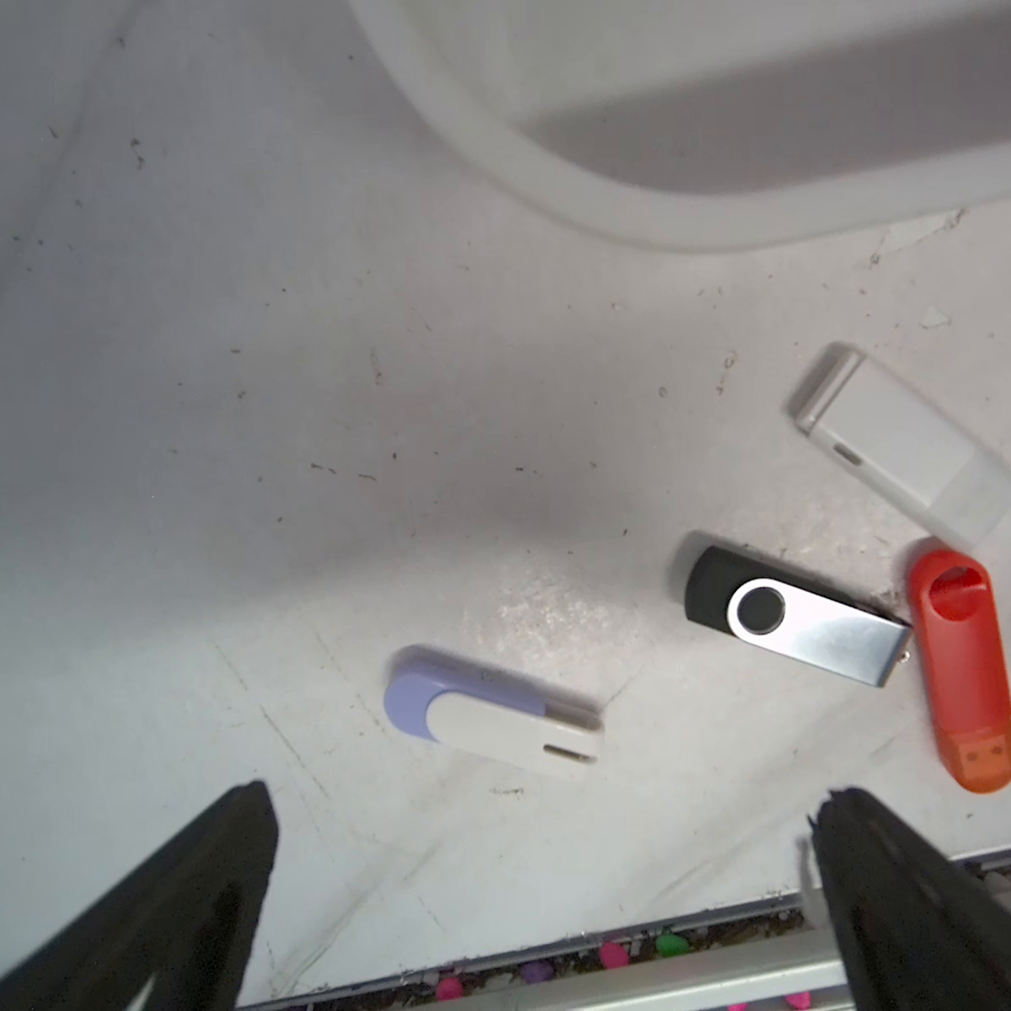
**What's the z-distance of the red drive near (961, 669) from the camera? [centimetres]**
14.3 cm

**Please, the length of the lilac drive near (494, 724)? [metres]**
0.060 m

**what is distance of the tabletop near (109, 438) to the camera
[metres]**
0.146 m

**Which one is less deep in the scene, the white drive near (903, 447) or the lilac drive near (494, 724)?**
The white drive

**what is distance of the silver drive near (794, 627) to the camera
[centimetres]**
14.0 cm

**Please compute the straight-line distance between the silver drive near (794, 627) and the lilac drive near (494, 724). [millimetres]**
82 mm

